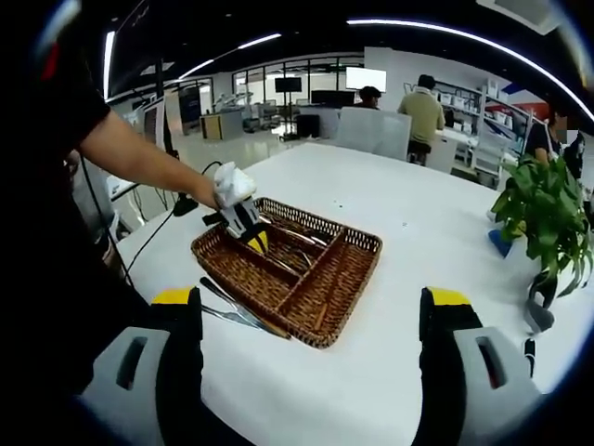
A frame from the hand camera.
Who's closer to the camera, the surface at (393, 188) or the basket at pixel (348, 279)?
the basket at pixel (348, 279)
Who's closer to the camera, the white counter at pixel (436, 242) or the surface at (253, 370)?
the surface at (253, 370)
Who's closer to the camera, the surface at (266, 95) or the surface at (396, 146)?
the surface at (396, 146)
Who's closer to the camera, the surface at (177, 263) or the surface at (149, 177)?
the surface at (149, 177)
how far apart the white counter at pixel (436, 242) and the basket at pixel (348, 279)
11.2 inches
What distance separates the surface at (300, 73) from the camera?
212.5 inches
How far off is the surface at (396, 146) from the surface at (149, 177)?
44.6 inches
